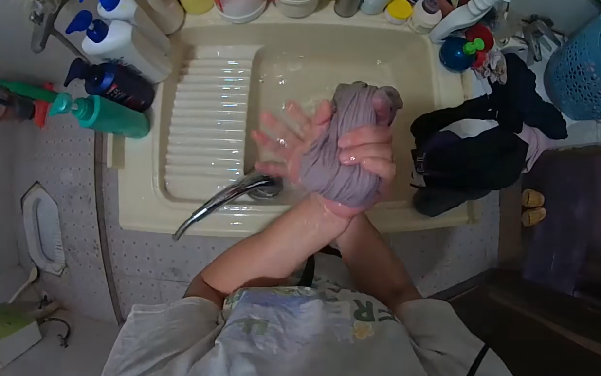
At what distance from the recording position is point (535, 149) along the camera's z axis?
25.79 inches

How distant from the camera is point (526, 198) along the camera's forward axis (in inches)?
53.39

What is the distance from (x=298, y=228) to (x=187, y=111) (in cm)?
44.9

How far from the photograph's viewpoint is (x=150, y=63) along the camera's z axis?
0.501 meters

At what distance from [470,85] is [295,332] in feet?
2.119

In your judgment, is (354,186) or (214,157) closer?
(354,186)

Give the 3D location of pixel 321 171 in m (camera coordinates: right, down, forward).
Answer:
(0.019, -0.015, 0.268)

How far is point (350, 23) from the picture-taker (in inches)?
23.57

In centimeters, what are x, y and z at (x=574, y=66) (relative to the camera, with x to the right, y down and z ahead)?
(76.1, -30.9, 51.6)

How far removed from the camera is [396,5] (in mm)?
547

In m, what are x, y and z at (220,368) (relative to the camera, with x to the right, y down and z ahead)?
(-0.067, 0.146, 0.204)

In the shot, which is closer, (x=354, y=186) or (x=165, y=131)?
(x=354, y=186)

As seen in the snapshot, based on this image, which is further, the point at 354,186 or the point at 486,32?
the point at 486,32

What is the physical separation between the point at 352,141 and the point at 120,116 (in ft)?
1.481

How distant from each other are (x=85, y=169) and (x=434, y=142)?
1.452m

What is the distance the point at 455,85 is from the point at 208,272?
0.629 m

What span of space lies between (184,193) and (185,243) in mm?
862

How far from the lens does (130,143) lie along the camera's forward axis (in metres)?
0.579

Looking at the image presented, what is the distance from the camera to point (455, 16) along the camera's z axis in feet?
1.563

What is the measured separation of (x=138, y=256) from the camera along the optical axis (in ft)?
4.301

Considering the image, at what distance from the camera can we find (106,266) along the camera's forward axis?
1264mm
